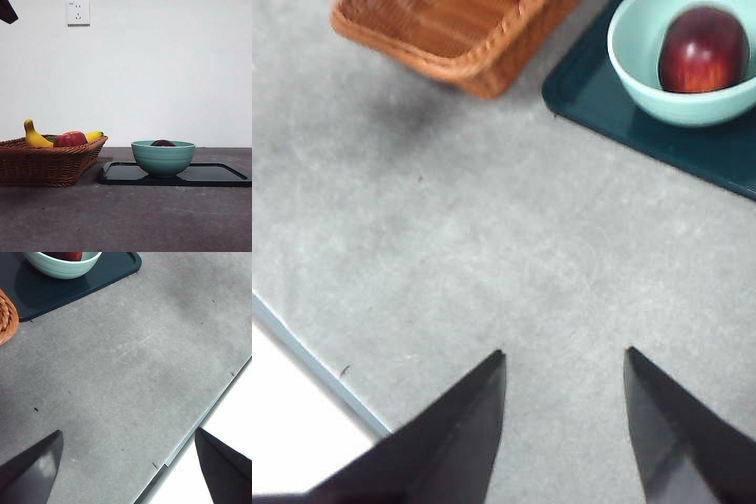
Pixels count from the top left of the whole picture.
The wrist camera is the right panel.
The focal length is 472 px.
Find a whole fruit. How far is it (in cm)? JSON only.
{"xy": [701, 49], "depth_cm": 30.1}
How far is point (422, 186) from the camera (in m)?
0.39
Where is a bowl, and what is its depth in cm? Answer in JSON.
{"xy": [638, 63], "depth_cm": 34.3}
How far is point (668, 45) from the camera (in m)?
0.31
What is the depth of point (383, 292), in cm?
35.3
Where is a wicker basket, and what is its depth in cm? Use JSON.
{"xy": [454, 31], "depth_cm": 44.5}
